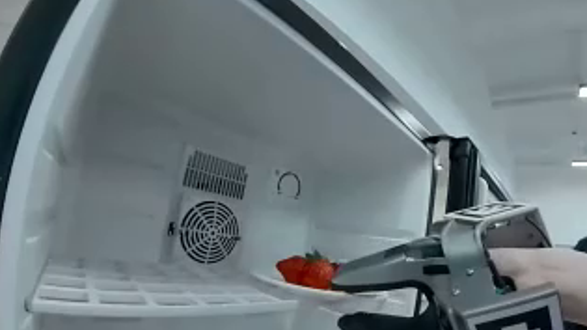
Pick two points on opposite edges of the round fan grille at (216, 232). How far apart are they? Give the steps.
Actual size ≈ 7.7 cm
Edges: (179, 232), (239, 232)
Size in pixels = 239 − 179 = 60 px
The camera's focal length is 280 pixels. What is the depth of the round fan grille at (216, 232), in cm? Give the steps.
Depth = focal length × actual size / size in pixels = 280 × 7.7 / 60 = 35.9 cm
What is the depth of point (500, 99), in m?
3.78
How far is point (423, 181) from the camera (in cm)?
36.5
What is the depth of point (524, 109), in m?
3.85
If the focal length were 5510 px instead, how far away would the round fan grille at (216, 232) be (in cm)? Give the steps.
Depth = focal length × actual size / size in pixels = 5510 × 7.7 / 60 = 707.1 cm
